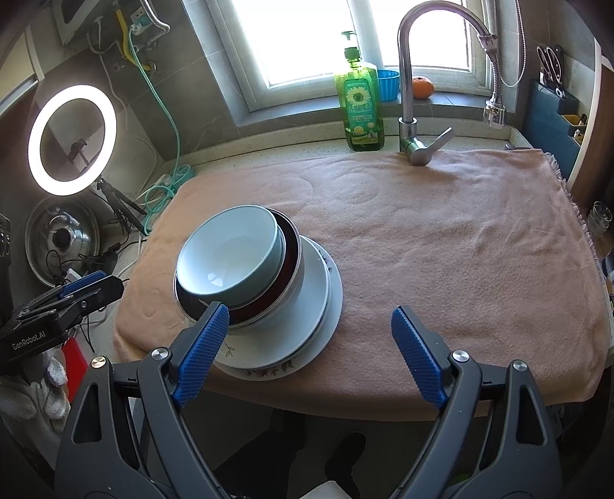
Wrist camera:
* **the blue bowl @ (230, 253) distance to camera:** 0.232m
* **the orange @ (422, 86) distance to camera:** 0.444m
* **the green soap bottle @ (358, 107) distance to camera:** 0.428m
* **point (199, 266) distance to camera:** 0.217m
* **point (184, 251) distance to camera:** 0.224m
* **point (464, 205) distance to camera:** 0.314m
* **point (400, 193) depth:** 0.362m
